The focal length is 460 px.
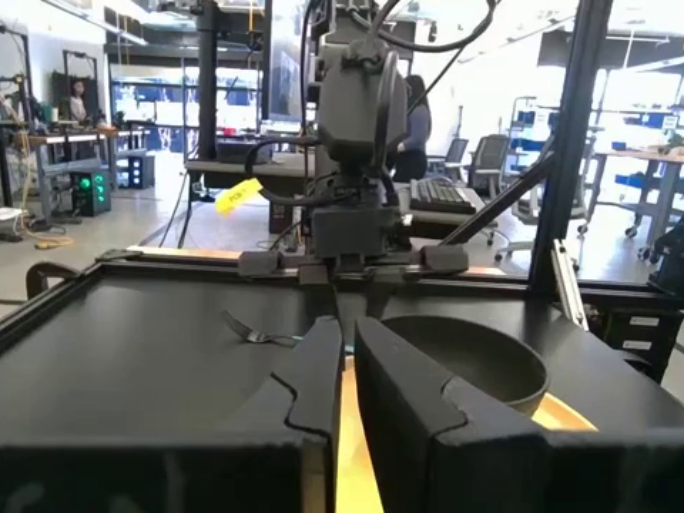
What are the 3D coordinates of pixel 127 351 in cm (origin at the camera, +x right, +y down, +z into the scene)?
(-24.0, 10.6, 49.7)

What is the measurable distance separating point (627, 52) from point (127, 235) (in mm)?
4737

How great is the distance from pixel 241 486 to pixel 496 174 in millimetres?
4230

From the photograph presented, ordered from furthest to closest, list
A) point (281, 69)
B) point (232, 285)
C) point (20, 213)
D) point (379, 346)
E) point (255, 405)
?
point (20, 213), point (281, 69), point (232, 285), point (379, 346), point (255, 405)

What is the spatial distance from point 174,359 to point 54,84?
4.896 m

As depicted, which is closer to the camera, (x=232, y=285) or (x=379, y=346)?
(x=379, y=346)

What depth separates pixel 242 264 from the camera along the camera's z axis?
14.94 inches

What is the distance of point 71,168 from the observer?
3927 millimetres

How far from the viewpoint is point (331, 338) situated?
91 millimetres

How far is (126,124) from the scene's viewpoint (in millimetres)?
4633

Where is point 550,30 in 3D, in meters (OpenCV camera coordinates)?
(1.795, -1.951, 4.115)

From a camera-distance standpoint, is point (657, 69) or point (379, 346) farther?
point (657, 69)

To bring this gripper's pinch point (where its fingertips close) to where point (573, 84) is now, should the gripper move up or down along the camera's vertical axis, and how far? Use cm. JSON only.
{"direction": "up", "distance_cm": 26.9}

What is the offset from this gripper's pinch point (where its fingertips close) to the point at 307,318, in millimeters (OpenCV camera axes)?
(-49, 63, 508)

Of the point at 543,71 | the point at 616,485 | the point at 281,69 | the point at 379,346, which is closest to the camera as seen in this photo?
the point at 616,485

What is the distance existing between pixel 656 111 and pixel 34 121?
5.441 metres

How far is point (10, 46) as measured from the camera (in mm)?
3836

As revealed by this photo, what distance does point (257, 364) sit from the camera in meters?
0.493

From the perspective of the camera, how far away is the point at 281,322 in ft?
1.957

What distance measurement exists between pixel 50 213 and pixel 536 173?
13.968 feet

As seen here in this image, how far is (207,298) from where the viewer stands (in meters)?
0.659

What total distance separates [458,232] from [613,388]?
315 mm

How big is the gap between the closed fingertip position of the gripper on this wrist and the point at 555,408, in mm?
375

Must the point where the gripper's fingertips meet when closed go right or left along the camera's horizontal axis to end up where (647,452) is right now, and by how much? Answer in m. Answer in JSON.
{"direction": "right", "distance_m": 0.022}

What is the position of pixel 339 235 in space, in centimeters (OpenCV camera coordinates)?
(-0.2, -1.5, 34.5)

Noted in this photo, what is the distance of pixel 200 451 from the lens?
0.034m

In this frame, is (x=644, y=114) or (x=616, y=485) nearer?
(x=616, y=485)
